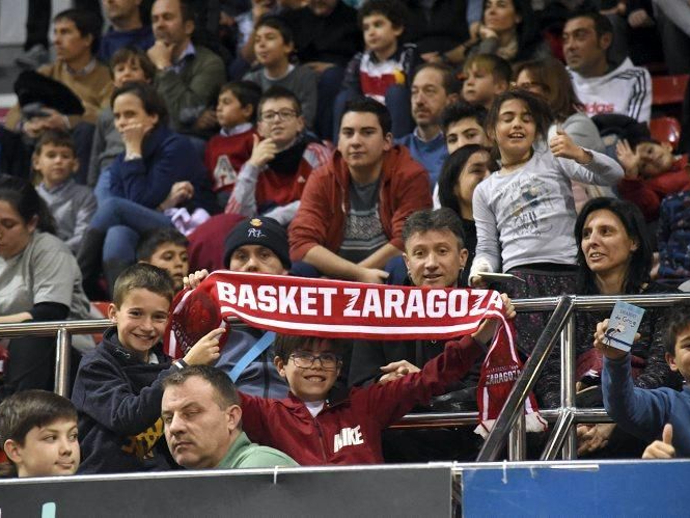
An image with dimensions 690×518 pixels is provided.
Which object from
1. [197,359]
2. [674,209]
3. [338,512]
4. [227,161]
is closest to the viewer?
[338,512]

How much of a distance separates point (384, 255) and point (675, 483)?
646 cm

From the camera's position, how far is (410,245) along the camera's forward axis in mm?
13304

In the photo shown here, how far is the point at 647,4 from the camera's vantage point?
2189 centimetres

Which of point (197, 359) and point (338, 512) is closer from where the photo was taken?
point (338, 512)

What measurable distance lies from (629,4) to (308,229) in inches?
253

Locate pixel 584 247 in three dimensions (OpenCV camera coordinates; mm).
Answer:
(1004, -48, 13365)

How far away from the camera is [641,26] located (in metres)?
21.5

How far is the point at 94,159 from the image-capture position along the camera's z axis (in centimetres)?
2035

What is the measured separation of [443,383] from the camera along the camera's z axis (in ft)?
38.4

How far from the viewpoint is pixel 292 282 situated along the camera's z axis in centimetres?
1223

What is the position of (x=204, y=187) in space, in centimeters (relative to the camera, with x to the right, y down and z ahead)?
(-83, -43, 1897)

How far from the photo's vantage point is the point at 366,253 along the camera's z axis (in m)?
16.1

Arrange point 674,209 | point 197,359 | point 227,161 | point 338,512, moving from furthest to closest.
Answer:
point 227,161 > point 674,209 > point 197,359 > point 338,512

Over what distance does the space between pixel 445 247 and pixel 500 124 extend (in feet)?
4.55

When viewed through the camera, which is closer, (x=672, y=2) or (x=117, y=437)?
(x=117, y=437)

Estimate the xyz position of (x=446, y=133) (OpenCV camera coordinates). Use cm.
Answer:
(54, -67, 1705)

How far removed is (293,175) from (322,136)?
2.29 metres

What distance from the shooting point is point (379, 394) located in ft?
38.7

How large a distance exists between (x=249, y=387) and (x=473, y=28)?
29.4 feet

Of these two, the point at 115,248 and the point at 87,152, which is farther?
the point at 87,152

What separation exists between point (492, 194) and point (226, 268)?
136 centimetres

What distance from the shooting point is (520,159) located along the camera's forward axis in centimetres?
1452
